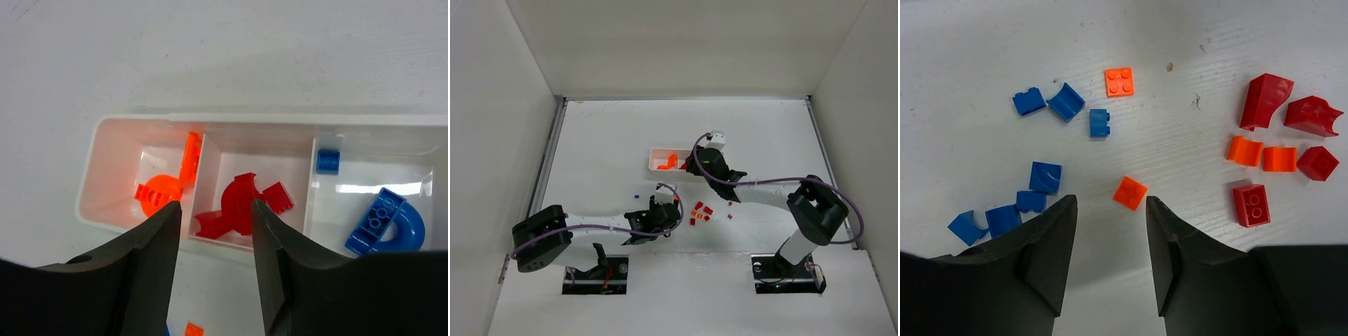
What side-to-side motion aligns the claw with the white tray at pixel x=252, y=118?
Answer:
The lateral shift required before the jaws line up with the white tray at pixel x=252, y=118 is 0.9 inches right.
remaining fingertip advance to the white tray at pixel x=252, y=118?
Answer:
The white tray at pixel x=252, y=118 lies ahead of the gripper tips, along the gripper axis, by 2.7 inches.
